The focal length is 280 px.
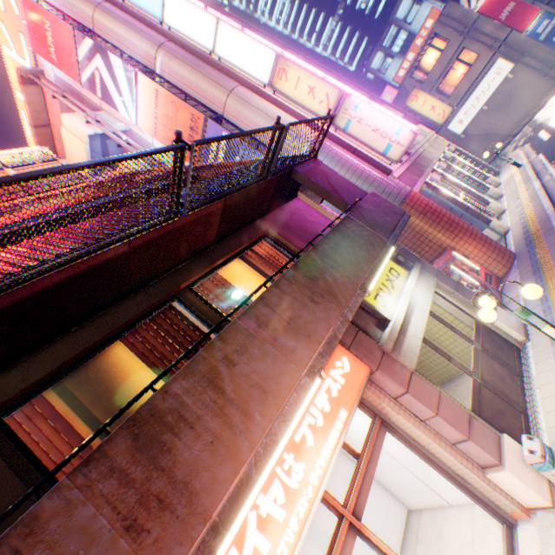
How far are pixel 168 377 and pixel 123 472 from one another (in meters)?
2.24

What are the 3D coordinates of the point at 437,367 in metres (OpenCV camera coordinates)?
(5.08, 2.87, 8.87)

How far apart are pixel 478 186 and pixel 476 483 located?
1748 cm

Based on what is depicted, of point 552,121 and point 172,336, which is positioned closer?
point 172,336

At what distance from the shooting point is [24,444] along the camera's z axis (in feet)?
10.3

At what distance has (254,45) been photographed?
41.0 feet

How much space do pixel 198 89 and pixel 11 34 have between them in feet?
53.4

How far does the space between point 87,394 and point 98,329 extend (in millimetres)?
963

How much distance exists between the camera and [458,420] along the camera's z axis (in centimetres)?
475

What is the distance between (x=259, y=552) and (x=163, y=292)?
3.75 m

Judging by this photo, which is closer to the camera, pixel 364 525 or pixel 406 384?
pixel 364 525

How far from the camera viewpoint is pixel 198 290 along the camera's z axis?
562cm

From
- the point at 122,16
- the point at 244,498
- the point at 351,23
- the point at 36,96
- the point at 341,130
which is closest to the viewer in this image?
the point at 244,498

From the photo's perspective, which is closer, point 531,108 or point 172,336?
point 172,336

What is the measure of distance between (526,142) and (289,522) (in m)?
28.3

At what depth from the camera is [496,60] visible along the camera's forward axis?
24.6 m

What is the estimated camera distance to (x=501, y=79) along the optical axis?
25009mm

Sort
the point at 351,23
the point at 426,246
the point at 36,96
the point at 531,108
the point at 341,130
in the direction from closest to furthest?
the point at 426,246, the point at 341,130, the point at 36,96, the point at 531,108, the point at 351,23

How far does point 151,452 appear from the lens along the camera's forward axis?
91.1 inches

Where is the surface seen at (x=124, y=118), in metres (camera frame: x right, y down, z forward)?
(-9.16, -9.50, 16.67)

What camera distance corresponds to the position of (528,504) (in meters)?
4.46

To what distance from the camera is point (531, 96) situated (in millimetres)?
24682

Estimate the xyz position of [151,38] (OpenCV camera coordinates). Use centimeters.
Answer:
(-610, -1157, 1349)
